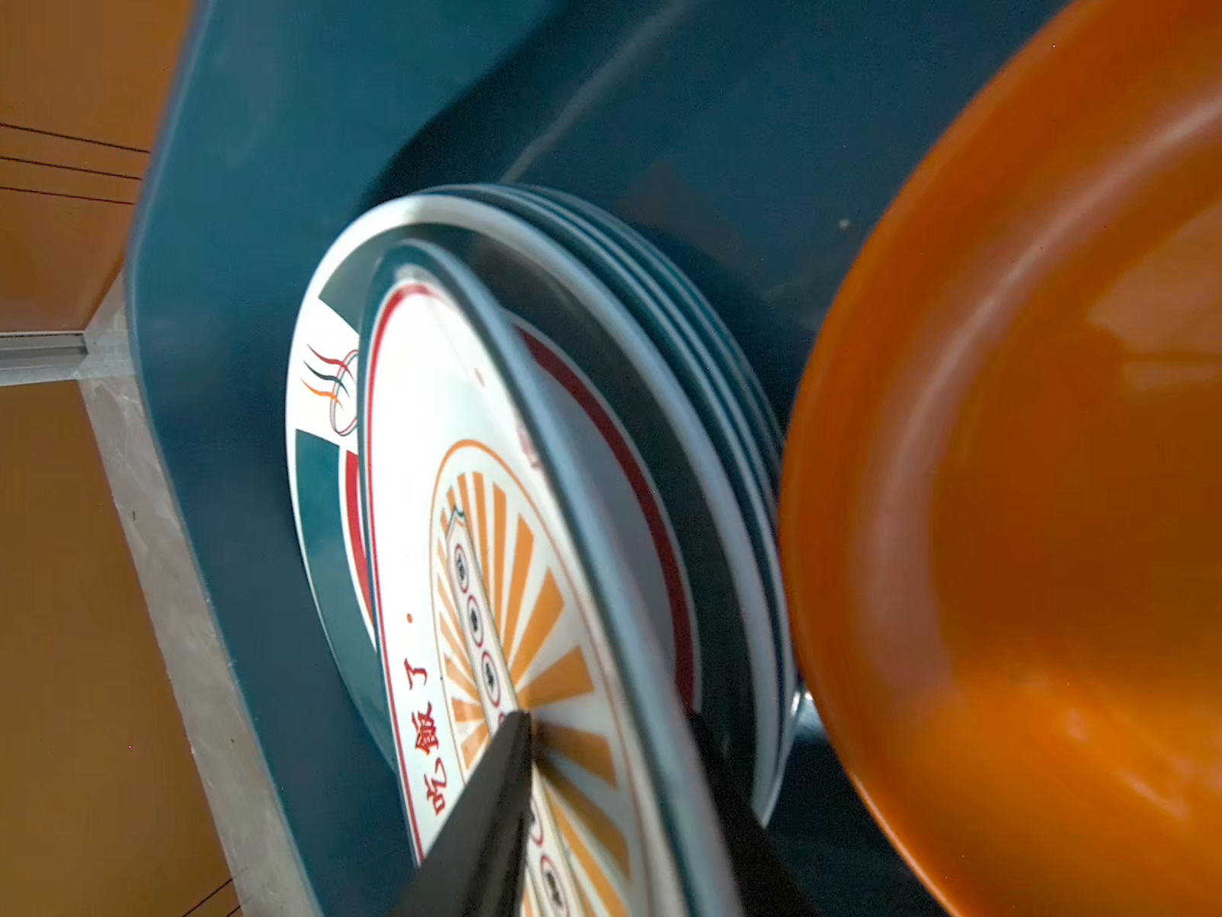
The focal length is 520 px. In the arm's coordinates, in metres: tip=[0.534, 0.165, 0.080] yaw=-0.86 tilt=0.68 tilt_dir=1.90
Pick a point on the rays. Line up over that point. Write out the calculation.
Rays: pixel (551, 682)
Spot straight below the gripper: (593, 737)
Offset right in the image ≈ -0.001 m
Offset up in the image ≈ 0.016 m
Image right, in the arm's axes = (cos(yaw), sin(yaw)) = (cos(-0.86), sin(-0.86)) = (0.652, -0.758)
Image up, in the arm's axes = (-sin(yaw), cos(yaw)) = (0.758, 0.652)
Move = offset right × image right + offset up × image up = -0.001 × (0.652, -0.758) + 0.016 × (0.758, 0.652) = (0.011, 0.011) m
New position = tip + move = (0.534, 0.165) + (0.011, 0.011) = (0.545, 0.176) m
Distance to move = √(0.011² + 0.011²) = 0.016 m
Lined up before the move (within 0.02 m)? 0.016 < 0.02, so yes
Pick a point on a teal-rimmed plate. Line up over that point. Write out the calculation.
Teal-rimmed plate: pixel (315, 491)
Spot straight below the gripper: (593, 737)
Offset right in the image ≈ -0.136 m
Offset up in the image ≈ 0.013 m
Image right, in the arm's axes = (cos(yaw), sin(yaw)) = (cos(-0.86), sin(-0.86)) = (0.652, -0.758)
Image up, in the arm's axes = (-sin(yaw), cos(yaw)) = (0.758, 0.652)
Move = offset right × image right + offset up × image up = -0.136 × (0.652, -0.758) + 0.013 × (0.758, 0.652) = (-0.079, 0.112) m
New position = tip + move = (0.534, 0.165) + (-0.079, 0.112) = (0.455, 0.277) m
Distance to move = √((-0.079)² + 0.112²) = 0.137 m
Lined up before the move (within 0.02 m)? 0.137 ≥ 0.02, so no
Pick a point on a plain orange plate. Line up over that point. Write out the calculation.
Plain orange plate: pixel (1113, 476)
Spot straight below the gripper: (593, 737)
Offset right in the image ≈ 0.067 m
Offset up in the image ≈ 0.048 m
Image right, in the arm's axes = (cos(yaw), sin(yaw)) = (cos(-0.86), sin(-0.86)) = (0.652, -0.758)
Image up, in the arm's axes = (-sin(yaw), cos(yaw)) = (0.758, 0.652)
Move = offset right × image right + offset up × image up = 0.067 × (0.652, -0.758) + 0.048 × (0.758, 0.652) = (0.080, -0.019) m
New position = tip + move = (0.534, 0.165) + (0.080, -0.019) = (0.614, 0.146) m
Distance to move = √(0.080² + (-0.019)²) = 0.082 m
Lined up before the move (within 0.02 m)? 0.082 ≥ 0.02, so no
